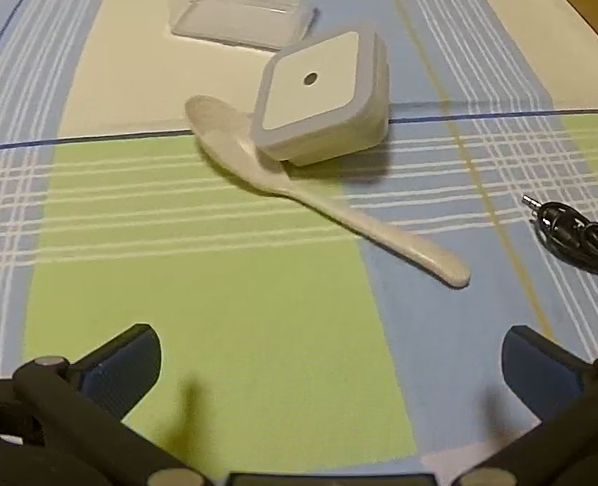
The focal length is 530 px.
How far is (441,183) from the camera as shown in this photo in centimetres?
25.5

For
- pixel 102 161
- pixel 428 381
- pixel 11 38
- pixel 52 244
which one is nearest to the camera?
pixel 428 381

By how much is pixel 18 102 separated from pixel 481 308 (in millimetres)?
271

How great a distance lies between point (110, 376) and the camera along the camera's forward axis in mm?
114

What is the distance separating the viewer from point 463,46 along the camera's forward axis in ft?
1.06

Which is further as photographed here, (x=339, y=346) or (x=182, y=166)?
(x=182, y=166)

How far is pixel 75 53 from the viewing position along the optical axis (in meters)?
0.30

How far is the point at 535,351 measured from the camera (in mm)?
118

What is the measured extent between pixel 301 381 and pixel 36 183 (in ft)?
0.53

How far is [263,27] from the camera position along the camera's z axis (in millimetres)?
308

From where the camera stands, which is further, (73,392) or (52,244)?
(52,244)

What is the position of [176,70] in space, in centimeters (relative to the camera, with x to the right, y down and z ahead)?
(-7.3, -9.9, 29.3)

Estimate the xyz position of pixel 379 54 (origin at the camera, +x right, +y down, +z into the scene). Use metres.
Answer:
(0.036, -0.086, 0.232)

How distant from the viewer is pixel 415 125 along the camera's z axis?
277mm

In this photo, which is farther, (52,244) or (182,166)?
(182,166)

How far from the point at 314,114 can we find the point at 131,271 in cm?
10.4

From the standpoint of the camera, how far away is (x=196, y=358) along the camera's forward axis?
0.20 m

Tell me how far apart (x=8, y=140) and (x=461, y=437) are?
0.863 ft

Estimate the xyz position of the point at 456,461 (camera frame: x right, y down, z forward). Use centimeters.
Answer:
(5.6, 8.0, 17.6)

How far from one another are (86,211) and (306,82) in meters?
0.12

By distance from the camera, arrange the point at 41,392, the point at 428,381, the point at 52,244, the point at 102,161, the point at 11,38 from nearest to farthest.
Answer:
1. the point at 41,392
2. the point at 428,381
3. the point at 52,244
4. the point at 102,161
5. the point at 11,38

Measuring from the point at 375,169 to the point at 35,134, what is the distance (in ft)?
0.60

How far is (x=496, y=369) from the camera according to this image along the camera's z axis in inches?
7.79
